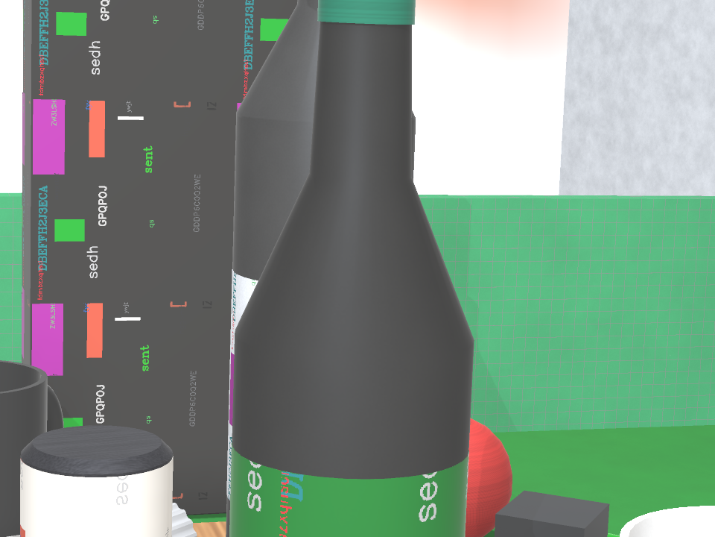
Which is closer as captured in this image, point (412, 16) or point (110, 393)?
point (412, 16)

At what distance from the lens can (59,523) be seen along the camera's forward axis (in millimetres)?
570

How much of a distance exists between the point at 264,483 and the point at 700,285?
87.7cm

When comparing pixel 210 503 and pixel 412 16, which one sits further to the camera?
pixel 210 503

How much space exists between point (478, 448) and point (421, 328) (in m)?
0.385

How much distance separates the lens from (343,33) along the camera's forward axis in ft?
1.661

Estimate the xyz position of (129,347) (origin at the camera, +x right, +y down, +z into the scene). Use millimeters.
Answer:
(-125, 43, 919)

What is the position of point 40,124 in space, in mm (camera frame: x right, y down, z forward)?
(-167, -75, 886)

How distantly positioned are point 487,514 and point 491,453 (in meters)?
0.032

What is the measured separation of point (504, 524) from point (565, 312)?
506 millimetres

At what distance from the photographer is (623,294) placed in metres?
1.320

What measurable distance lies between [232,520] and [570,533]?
312mm

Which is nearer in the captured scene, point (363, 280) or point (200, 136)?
point (363, 280)

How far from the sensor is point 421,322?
19.92 inches

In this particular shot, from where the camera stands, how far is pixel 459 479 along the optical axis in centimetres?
52.5

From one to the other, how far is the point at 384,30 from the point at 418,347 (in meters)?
0.096

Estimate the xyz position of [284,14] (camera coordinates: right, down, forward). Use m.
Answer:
(-0.039, -0.137, 0.911)

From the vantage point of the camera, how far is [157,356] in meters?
0.924

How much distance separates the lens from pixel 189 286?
0.922 m

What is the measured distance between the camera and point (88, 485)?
567 millimetres

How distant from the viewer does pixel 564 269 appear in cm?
130.3
